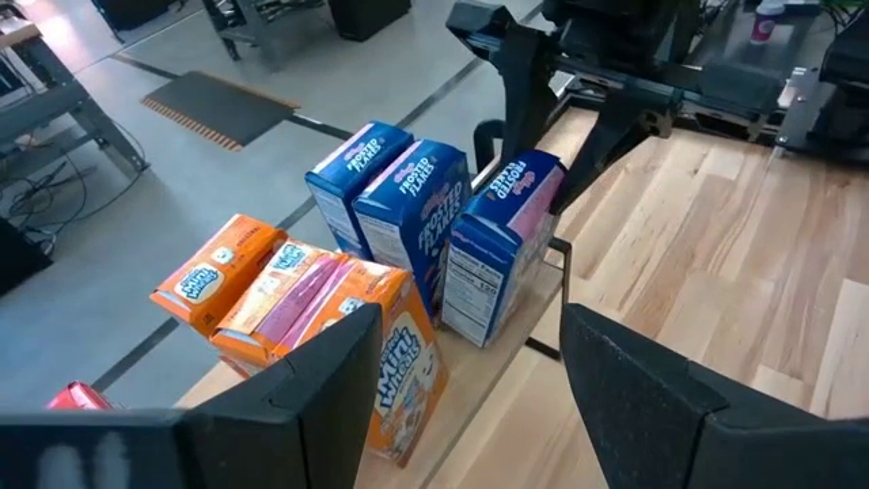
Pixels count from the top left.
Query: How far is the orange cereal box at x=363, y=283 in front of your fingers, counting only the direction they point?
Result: 10.6 cm.
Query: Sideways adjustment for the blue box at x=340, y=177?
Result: 7.5 cm left.
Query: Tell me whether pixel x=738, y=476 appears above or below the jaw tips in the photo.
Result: Below.
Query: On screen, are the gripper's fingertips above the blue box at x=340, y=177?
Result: No.
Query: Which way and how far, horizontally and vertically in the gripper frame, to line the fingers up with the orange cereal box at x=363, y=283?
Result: 4.8 cm left, 3.7 cm down.
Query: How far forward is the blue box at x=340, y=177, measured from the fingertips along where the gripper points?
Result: 19.1 cm.
